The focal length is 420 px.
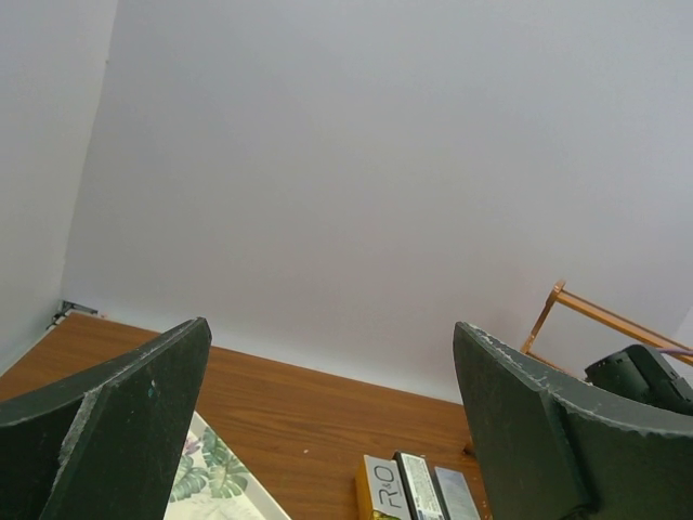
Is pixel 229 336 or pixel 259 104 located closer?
pixel 259 104

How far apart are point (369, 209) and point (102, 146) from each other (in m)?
0.43

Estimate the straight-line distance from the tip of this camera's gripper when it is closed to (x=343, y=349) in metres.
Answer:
0.68

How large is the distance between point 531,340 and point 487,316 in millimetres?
94

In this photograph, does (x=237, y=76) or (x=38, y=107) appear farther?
(x=237, y=76)

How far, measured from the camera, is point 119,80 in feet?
2.01

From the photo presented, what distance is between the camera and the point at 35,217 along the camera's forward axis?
0.55 meters

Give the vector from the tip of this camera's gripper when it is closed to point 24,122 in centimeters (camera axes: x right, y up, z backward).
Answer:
(-36.2, 18.2, -32.0)

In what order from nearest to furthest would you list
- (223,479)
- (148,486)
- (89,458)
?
(89,458) → (148,486) → (223,479)

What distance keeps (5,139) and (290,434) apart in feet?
1.62

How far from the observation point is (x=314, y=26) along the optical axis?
622 millimetres

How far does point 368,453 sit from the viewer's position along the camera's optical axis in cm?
61.7

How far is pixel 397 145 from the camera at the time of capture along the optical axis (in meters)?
0.70

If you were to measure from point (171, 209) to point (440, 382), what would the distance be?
1.991ft

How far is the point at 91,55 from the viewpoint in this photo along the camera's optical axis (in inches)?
22.11

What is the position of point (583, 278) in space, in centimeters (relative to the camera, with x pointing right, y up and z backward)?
(45.6, -3.1, -83.1)

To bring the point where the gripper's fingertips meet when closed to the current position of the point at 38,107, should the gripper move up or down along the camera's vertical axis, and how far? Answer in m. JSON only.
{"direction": "up", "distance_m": 0.205}

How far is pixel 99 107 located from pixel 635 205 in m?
0.94

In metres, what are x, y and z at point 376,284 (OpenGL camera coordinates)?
(0.042, -0.038, -0.774)

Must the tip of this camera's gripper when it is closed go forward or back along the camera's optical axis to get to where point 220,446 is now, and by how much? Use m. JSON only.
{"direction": "forward", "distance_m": 0.360}

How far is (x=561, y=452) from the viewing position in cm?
7.5

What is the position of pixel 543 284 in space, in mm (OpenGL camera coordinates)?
(371, -41, -823)

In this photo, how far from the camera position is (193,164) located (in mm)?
664

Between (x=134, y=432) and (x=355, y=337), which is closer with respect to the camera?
(x=134, y=432)

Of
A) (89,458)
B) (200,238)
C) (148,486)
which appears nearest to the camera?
(89,458)

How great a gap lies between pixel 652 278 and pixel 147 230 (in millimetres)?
967

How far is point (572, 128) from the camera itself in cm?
72.6
